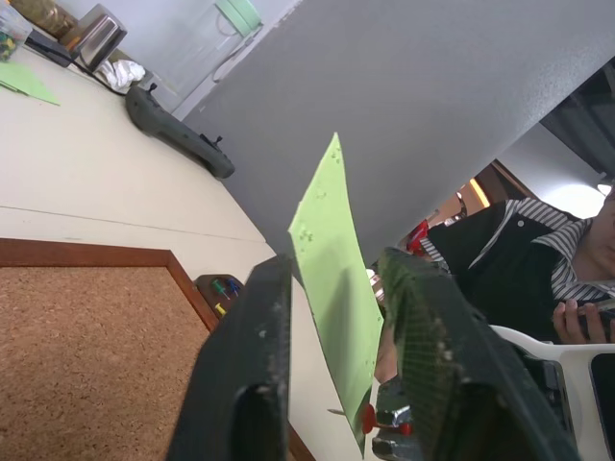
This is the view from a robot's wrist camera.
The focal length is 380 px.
In terms of distance to the camera, between the spot at pixel <188, 142> and the spot at pixel <135, 251> the larger belongs to the spot at pixel <188, 142>.
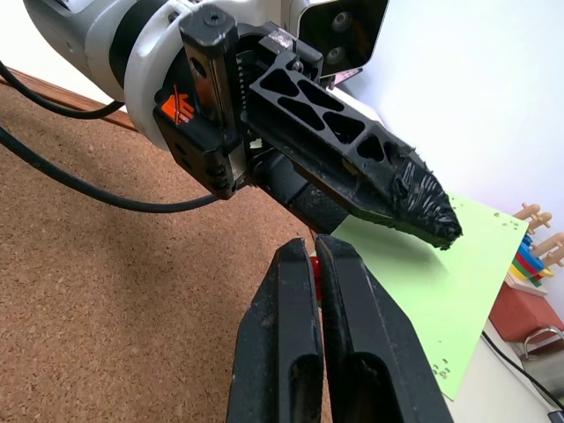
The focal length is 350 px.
In terms of distance to the camera, between the spot at pixel <43, 409> and the spot at pixel <294, 127> the larger belongs to the spot at pixel <43, 409>.
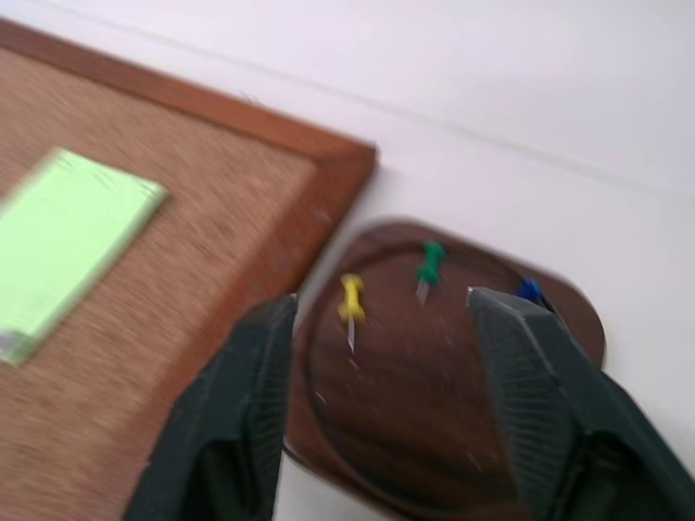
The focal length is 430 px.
In terms of distance to the camera, between the spot at pixel <103, 84> and the spot at pixel <591, 312> the larger belongs to the spot at pixel <103, 84>.
